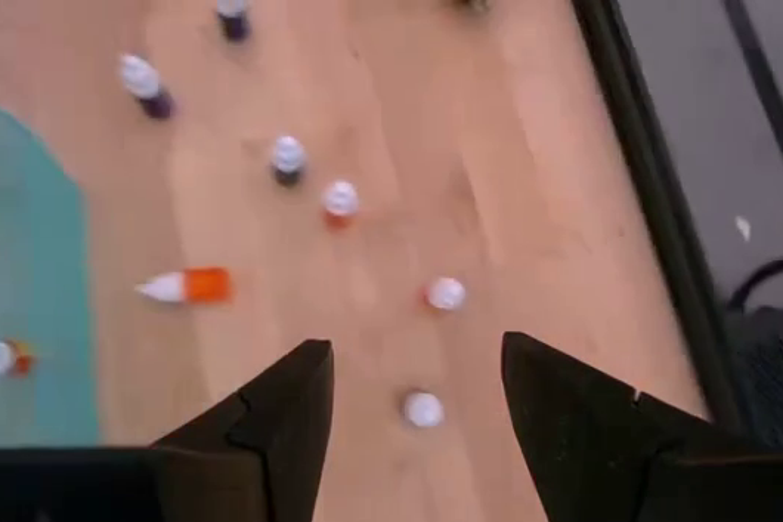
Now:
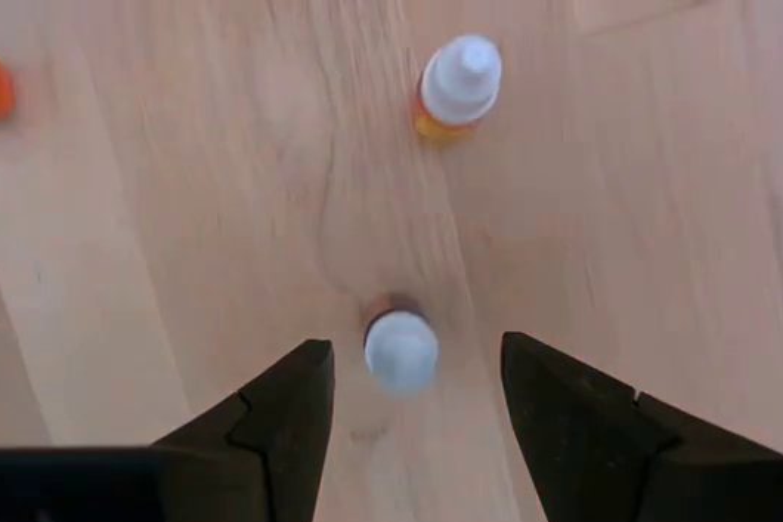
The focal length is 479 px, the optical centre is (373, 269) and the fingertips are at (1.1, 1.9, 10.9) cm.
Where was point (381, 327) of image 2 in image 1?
[411, 400]
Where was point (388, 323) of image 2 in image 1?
[414, 398]
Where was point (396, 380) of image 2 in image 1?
[422, 422]
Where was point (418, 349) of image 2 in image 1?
[431, 407]
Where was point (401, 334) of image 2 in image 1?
[421, 403]
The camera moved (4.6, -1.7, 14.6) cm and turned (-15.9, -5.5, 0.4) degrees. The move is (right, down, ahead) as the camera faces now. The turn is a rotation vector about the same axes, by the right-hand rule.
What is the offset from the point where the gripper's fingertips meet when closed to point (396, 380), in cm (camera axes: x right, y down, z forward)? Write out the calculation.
Match in image 1: (422, 422)
Lens distortion: small
Corrected for the turn = (422, 422) rotated by (15.9, 5.5, -0.4) degrees = (466, 285)
Disparity in y = 285 - 380 = -95 px
Pixels from centre = 285 - 269 = 16 px
Depth = (focal length * move down - pixels from centre * move ahead) / disparity = (479 * (-1.7) - 16 * 14.6) / (-95) = (-814.3 - 233.6) / (-95) = -1047.9 / (-95) = 11.0 cm
Right of the camera = (x - centre x) * depth / focal length = (396 - 373) * 11.0 / 479 = 0.5 cm
Down from the camera = (y - centre y) * depth / focal length = (380 - 269) * 11.0 / 479 = 2.5 cm
Offset = (right, down, depth) - fingertips = (0.5, 2.5, 11.0) - (1.1, 1.9, 10.9) = (-0.6, 0.6, 0.1) cm
Between the fingers? yes
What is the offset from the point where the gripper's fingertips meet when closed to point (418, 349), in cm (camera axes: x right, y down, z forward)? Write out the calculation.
Match in image 1: (431, 407)
Lens distortion: small
Corrected for the turn = (431, 407) rotated by (15.9, 5.5, -0.4) degrees = (476, 271)
Disparity in y = 271 - 349 = -78 px
Pixels from centre = 271 - 269 = 2 px
Depth = (focal length * move down - pixels from centre * move ahead) / disparity = (479 * (-1.7) - 2 * 14.6) / (-78) = (-814.3 - 29.2) / (-78) = -843.5 / (-78) = 10.8 cm
Right of the camera = (x - centre x) * depth / focal length = (418 - 373) * 10.8 / 479 = 1.0 cm
Down from the camera = (y - centre y) * depth / focal length = (349 - 269) * 10.8 / 479 = 1.8 cm
Offset = (right, down, depth) - fingertips = (1.0, 1.8, 10.8) - (1.1, 1.9, 10.9) = (-0.1, -0.1, -0.1) cm
Between the fingers? yes
